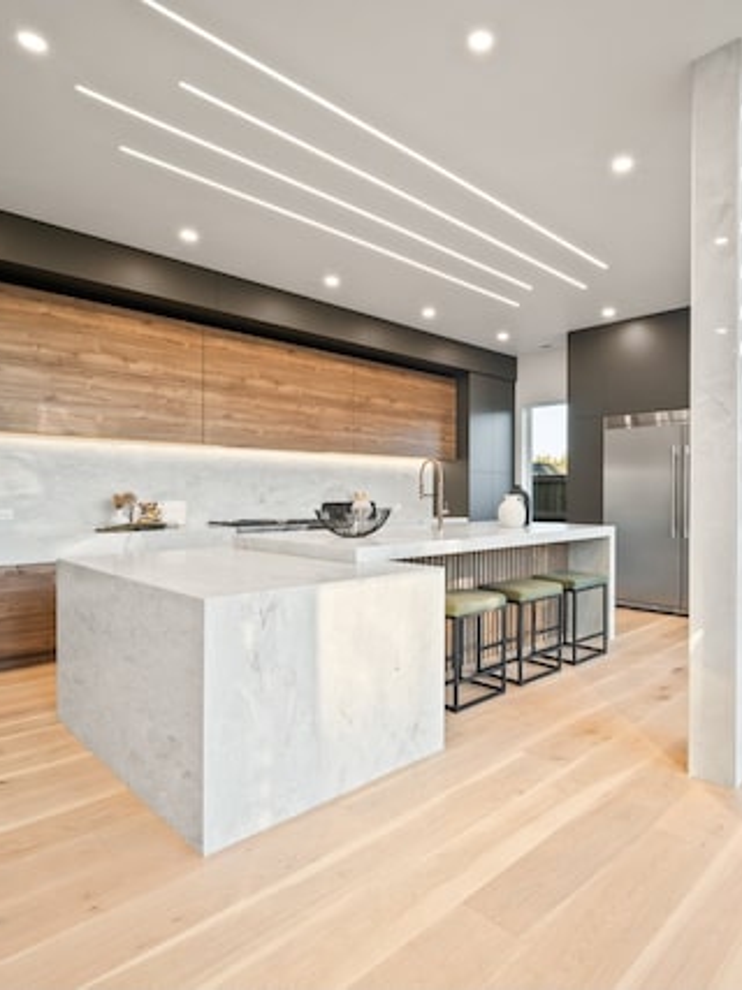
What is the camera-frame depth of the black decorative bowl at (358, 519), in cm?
320.3
